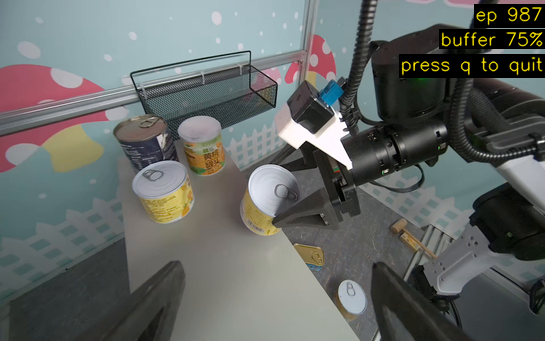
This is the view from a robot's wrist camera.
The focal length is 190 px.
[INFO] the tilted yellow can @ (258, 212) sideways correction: Left: 19 mm.
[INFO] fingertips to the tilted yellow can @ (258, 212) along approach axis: 126 mm.
